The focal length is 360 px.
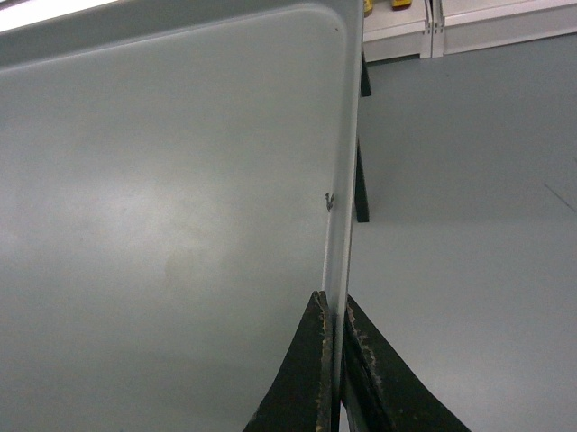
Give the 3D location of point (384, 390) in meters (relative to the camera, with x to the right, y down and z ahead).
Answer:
(0.016, 0.031, 0.065)

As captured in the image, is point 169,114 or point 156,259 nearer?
point 156,259

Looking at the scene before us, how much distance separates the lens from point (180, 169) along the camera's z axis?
0.140m

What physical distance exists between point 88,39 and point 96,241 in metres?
0.113

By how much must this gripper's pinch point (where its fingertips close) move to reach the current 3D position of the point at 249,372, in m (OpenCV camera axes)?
(-0.022, 0.022, 0.005)

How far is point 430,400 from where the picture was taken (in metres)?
0.064

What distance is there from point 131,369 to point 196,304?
3.1 cm

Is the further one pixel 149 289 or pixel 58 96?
pixel 58 96

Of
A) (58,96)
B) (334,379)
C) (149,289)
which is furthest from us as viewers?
(58,96)

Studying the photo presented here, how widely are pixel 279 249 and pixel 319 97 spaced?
59mm

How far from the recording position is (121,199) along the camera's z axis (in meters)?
0.143

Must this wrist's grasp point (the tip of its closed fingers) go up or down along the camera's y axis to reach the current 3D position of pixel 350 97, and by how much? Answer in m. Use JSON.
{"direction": "up", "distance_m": 0.065}

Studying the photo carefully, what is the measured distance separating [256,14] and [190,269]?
0.378ft

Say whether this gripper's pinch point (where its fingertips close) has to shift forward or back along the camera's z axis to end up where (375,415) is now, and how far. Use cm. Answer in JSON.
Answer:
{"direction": "back", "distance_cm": 3.5}

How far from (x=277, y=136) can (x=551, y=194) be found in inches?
43.85

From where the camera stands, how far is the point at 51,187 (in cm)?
16.0

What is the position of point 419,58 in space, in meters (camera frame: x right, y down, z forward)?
(0.484, -0.634, 1.390)

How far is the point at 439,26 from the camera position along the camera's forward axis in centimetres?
124.9

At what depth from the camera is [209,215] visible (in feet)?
0.421

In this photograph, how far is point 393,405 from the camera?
0.205 ft

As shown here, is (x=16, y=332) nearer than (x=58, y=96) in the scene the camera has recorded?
Yes

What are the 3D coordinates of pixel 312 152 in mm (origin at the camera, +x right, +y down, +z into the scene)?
(6, -24, 124)

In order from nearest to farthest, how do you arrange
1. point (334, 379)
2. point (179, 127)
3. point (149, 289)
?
point (334, 379), point (149, 289), point (179, 127)

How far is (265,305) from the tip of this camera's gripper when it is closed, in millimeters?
20

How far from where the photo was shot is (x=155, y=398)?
0.371ft

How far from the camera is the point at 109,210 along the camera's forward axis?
14.3 cm

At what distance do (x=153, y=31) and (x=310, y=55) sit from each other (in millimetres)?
85
